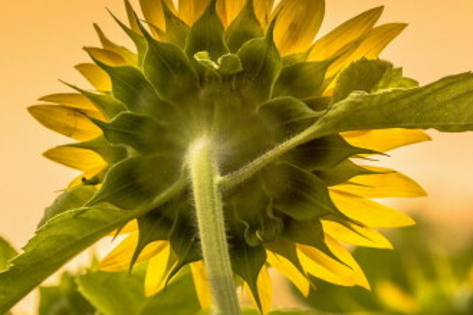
How long is the hairy stem located at 263,160 from one end to the other (inches)?
Lengthwise, the hairy stem located at 263,160 comes in at around 1.9 inches.
Range to the green leaf located at 442,107 (inches)?
The camera sees the green leaf located at 442,107 at a depth of 30.2 inches.
Give me the width of the yellow petal located at 381,184, please. Answer in inches.
To fit around the yellow petal located at 381,184, the fingers should spread 0.6 inches.
what is distance of the hairy stem located at 263,160 to the camera
Answer in inches.
The distance between the lens and the hairy stem located at 263,160 is 31.5 inches.
